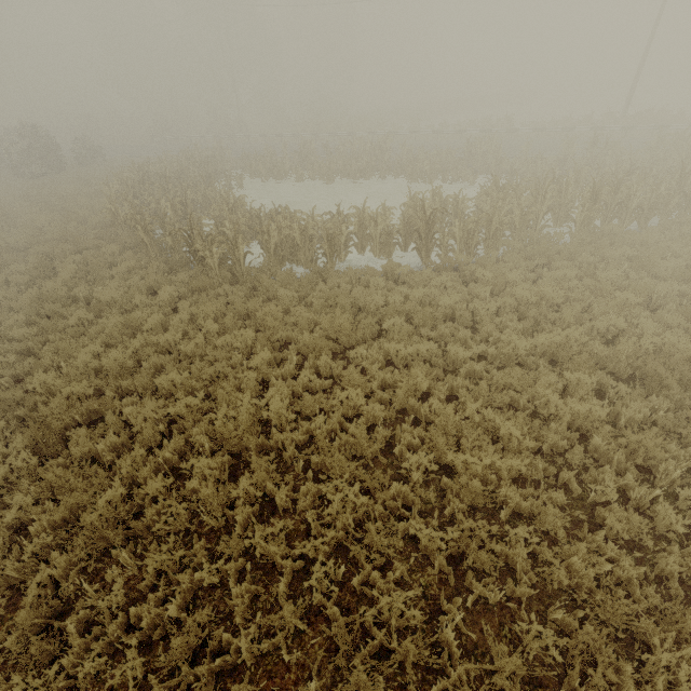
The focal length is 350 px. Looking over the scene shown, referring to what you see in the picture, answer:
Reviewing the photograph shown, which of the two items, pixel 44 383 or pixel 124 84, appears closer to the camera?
pixel 44 383

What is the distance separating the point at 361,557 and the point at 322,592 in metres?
0.62

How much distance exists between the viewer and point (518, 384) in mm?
6602

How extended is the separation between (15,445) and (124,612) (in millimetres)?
3664

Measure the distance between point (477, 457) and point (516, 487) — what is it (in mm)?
697

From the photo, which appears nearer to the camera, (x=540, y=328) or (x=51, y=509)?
(x=51, y=509)

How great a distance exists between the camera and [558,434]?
18.2ft

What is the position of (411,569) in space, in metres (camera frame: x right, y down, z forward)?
(0.84, 2.85, 4.39)

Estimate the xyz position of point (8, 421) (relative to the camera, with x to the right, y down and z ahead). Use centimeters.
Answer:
(-654, 148, 670)

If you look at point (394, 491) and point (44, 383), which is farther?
point (44, 383)

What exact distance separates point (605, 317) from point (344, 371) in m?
6.07

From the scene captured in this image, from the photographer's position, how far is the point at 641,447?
5039 mm

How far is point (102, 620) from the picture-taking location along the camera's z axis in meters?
4.07

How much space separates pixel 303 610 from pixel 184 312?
24.2ft

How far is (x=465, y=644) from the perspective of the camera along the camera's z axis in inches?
149

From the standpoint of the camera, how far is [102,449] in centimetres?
582

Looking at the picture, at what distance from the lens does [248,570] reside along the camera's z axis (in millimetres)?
4324

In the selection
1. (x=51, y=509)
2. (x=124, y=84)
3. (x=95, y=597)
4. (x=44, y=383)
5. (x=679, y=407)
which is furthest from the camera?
(x=124, y=84)

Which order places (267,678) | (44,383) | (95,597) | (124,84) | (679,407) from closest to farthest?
(267,678) < (95,597) < (679,407) < (44,383) < (124,84)

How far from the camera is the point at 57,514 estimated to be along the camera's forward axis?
4.88m

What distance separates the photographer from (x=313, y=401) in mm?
6227

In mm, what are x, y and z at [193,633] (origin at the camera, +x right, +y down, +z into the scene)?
(-1664, 3156, 3789)
